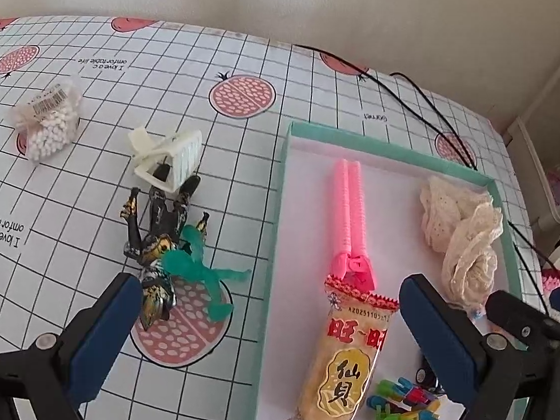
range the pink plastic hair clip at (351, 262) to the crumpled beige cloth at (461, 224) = 10.1 centimetres
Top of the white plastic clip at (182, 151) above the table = 4.6 centimetres
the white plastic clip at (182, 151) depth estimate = 20.0 centimetres
